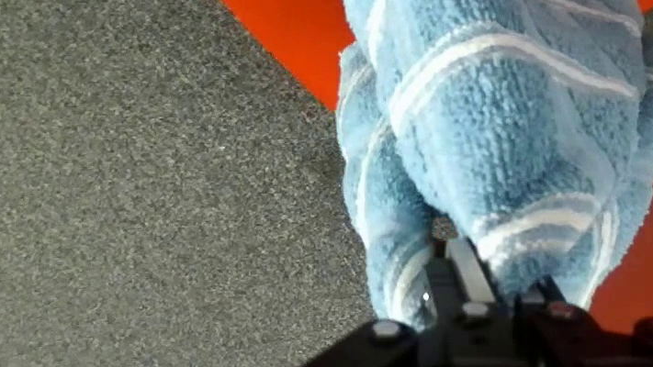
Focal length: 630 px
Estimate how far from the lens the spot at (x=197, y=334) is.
about 1.71m
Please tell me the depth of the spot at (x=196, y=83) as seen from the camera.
about 1.32m
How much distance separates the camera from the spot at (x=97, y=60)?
about 1.36m
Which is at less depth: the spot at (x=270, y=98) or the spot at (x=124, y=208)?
the spot at (x=270, y=98)
